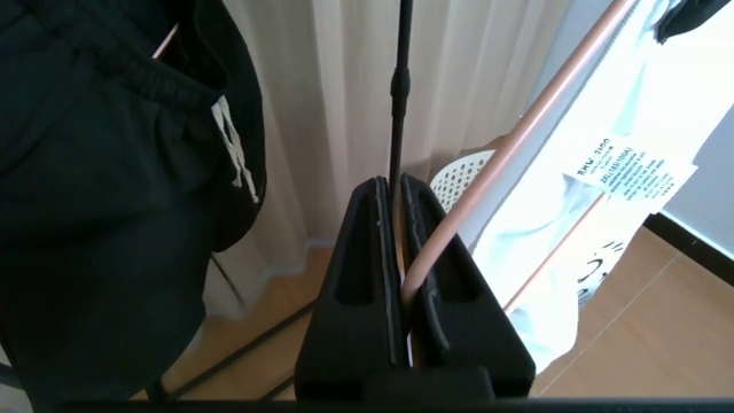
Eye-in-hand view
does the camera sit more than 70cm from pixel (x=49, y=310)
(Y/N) N
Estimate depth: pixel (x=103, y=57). 30.0cm
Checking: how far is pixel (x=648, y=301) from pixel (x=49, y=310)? 140.5cm
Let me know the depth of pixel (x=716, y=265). 110.8cm
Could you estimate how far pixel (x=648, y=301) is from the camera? 112.1cm
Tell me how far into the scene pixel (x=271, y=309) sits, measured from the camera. 124.8cm
